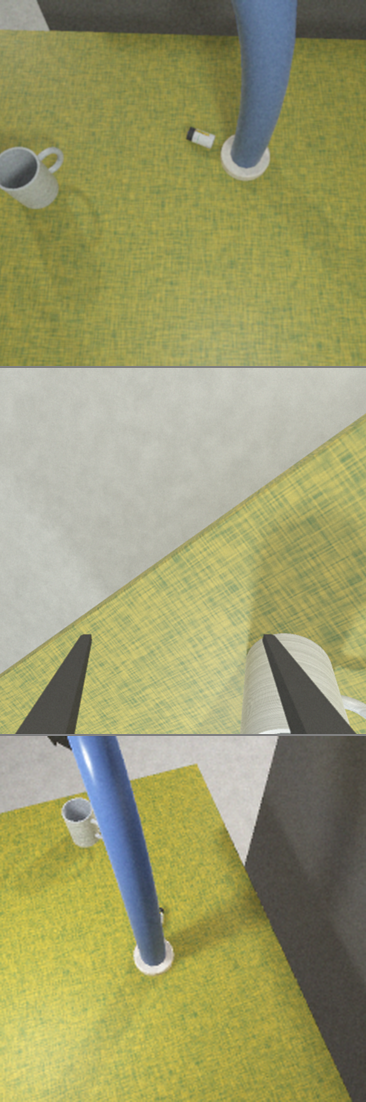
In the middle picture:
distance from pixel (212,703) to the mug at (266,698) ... 0.125 meters
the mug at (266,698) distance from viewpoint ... 0.218 meters
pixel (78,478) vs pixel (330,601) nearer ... pixel (330,601)
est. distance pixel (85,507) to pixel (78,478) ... 0.121 meters
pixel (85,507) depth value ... 1.283 meters
